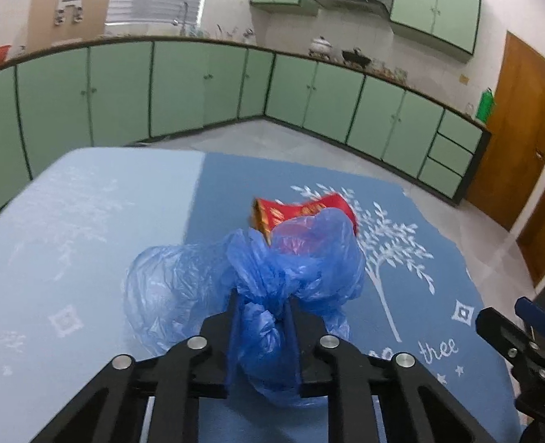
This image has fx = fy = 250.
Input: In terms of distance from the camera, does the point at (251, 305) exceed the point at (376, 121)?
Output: nope
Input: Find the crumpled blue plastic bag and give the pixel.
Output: (302, 263)
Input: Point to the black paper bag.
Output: black paper bag not visible
